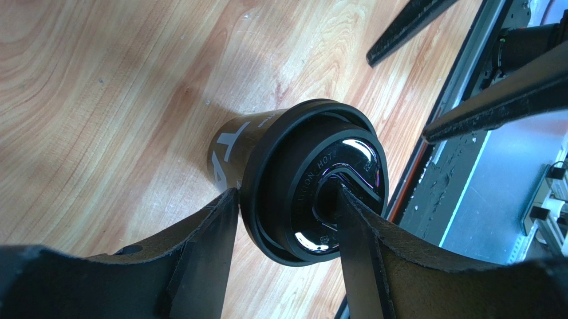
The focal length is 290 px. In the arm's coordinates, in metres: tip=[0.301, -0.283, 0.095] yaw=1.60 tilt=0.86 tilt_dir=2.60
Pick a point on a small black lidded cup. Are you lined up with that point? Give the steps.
Small black lidded cup: at (313, 179)
Spot straight below the gripper: (286, 198)
Gap right in the picture ≈ 0.001 m
Gap up in the picture ≈ 0.015 m
Picture right, in the arm's axes = (cos(yaw), sin(yaw)) = (cos(1.60), sin(1.60)) = (-0.029, 1.000)
Picture up, in the arm's axes = (-sin(yaw), cos(yaw)) = (-1.000, -0.029)
Move = gap right × picture right + gap up × picture up = 0.001 × (-0.029, 1.000) + 0.015 × (-1.000, -0.029) = (-0.015, 0.001) m
Target = tip + move = (0.301, -0.283) + (-0.015, 0.001) = (0.286, -0.282) m
Length of the move = √((-0.015)² + 0.001²) = 0.015 m
Lined up (within 0.02 m)? 0.015 < 0.02, so yes
